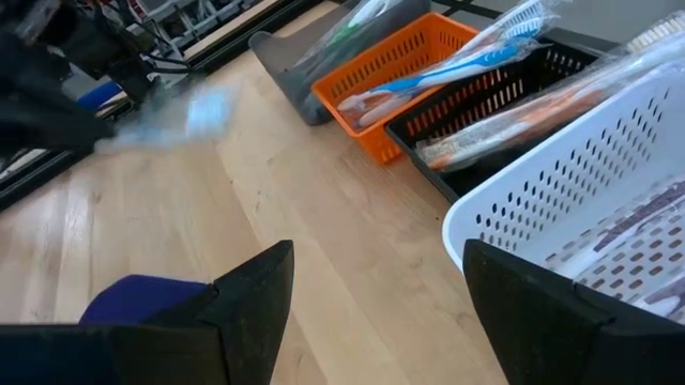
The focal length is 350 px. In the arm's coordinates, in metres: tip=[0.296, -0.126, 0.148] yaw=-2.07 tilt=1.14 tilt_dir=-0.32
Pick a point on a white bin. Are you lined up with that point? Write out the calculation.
White bin: pixel (599, 203)
Going straight down, the gripper lands at: (449, 377)
Gap right in the picture: about 0.121 m
Gap up in the picture: about 0.092 m
Picture right, in the arm's axes = (cos(yaw), sin(yaw)) = (cos(-2.07), sin(-2.07)) = (-0.479, -0.878)
Picture up, in the arm's axes = (-sin(yaw), cos(yaw)) = (0.878, -0.479)
Move = gap right * picture right + gap up * picture up = 0.121 * (-0.479, -0.878) + 0.092 * (0.878, -0.479) = (0.023, -0.150) m
New position = tip + move = (0.296, -0.126) + (0.023, -0.150) = (0.319, -0.276) m
Distance to move = sqrt(0.023^2 + (-0.150)^2) = 0.152 m
Lined up (within 0.02 m)? 0.152 >= 0.02, so no
